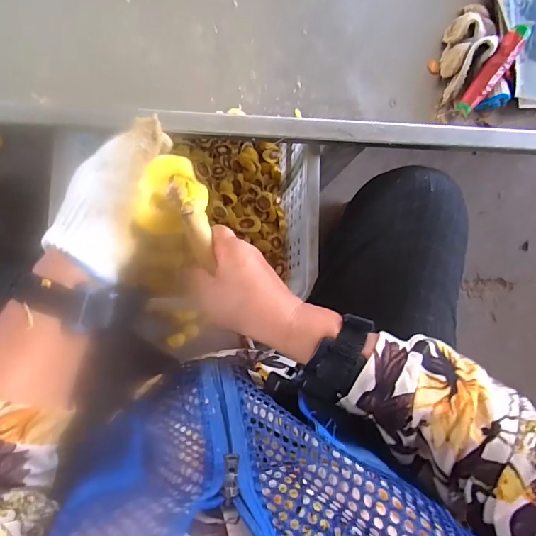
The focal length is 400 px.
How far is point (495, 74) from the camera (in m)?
0.447
